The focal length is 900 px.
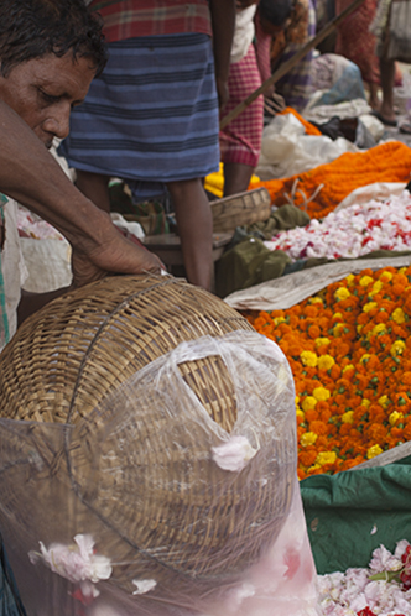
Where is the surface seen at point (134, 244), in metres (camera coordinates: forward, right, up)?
(1.72, -0.14, 0.12)

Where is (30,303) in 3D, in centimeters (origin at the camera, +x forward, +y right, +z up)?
(220, -43, 1)

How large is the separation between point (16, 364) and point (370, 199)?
3.34 meters

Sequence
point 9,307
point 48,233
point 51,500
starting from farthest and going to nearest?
point 48,233
point 9,307
point 51,500

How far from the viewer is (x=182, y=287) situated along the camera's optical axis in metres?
1.65

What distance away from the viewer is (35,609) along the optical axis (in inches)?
65.8

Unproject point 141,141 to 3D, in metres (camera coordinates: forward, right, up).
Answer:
(3.38, -0.24, 0.63)

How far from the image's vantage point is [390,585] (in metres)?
2.08

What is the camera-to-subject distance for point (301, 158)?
606cm

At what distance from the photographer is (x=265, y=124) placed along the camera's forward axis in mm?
6763

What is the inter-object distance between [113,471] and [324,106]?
7.06 metres

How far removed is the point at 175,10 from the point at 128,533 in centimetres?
236

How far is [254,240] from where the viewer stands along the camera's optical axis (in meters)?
4.01

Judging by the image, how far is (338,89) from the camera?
8520 mm

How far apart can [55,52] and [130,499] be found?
2.68ft

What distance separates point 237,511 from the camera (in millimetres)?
1495

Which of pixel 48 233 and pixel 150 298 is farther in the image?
pixel 48 233

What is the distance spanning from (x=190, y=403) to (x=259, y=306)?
6.13 feet

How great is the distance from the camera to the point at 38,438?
4.84 feet

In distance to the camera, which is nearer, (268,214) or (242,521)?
(242,521)

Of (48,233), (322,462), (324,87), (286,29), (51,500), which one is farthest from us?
(324,87)

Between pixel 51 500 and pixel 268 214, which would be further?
pixel 268 214

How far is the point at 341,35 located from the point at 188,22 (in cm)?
660
